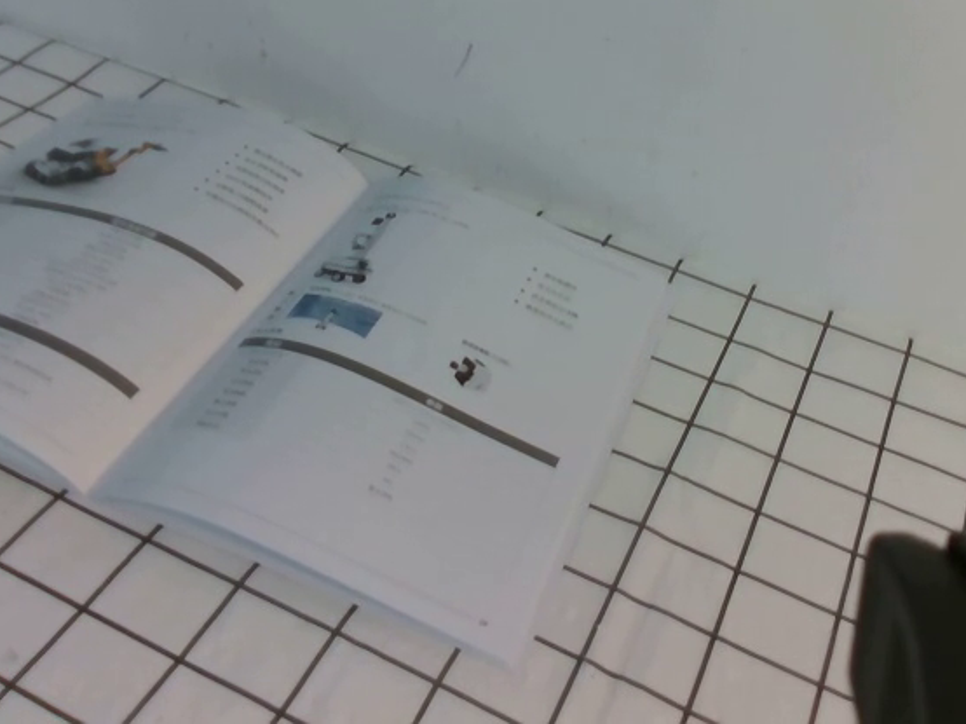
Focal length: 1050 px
Does the page located at column 403, row 431 span less than 12 centimeters in width?
A. No
B. Yes
Answer: A. No
How must the book located at column 360, row 382 translate in the camera frame (left/right, up/down, forward/back) to arrive where the grey bar located at column 318, row 353 is?
A. right by 2.4 centimeters, up by 1.5 centimeters, forward by 1.1 centimeters
B. left by 2.4 centimeters, up by 1.5 centimeters, forward by 1.1 centimeters
Answer: B. left by 2.4 centimeters, up by 1.5 centimeters, forward by 1.1 centimeters
So if the page located at column 403, row 431 were to go to where the book located at column 360, row 382 is, what's that move in the camera's left/right, up/down and forward/back?
A. left by 2.4 centimeters, down by 2.4 centimeters, forward by 1.7 centimeters
B. right by 2.4 centimeters, up by 2.4 centimeters, forward by 1.7 centimeters
C. right by 2.4 centimeters, down by 2.4 centimeters, forward by 1.7 centimeters
D. left by 2.4 centimeters, up by 2.4 centimeters, forward by 1.7 centimeters
Answer: D. left by 2.4 centimeters, up by 2.4 centimeters, forward by 1.7 centimeters
